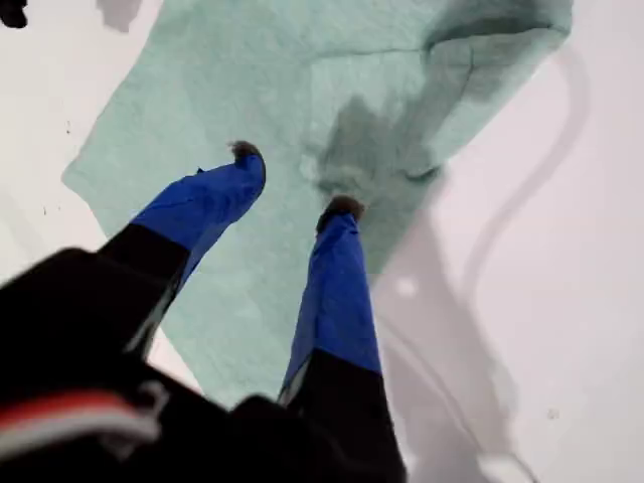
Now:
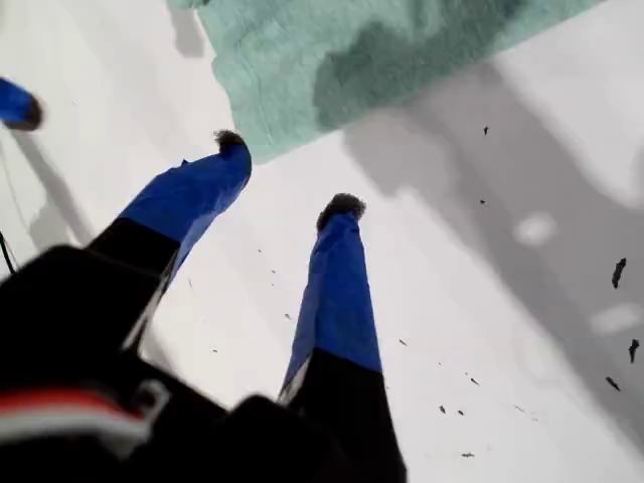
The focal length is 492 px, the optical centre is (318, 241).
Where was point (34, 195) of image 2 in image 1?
out of view
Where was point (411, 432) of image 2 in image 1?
out of view
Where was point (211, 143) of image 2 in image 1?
hidden
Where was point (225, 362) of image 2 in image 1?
out of view
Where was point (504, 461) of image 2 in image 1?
out of view
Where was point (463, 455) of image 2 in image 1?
out of view
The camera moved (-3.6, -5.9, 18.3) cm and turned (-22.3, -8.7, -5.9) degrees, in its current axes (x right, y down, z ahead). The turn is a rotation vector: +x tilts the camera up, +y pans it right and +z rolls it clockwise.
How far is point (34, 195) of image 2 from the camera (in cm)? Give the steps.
Match in image 1: out of view, so can't triangulate
Estimated depth ≈ 41.6 cm
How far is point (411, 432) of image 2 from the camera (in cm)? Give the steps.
Match in image 1: out of view, so can't triangulate
Estimated depth ≈ 27.0 cm
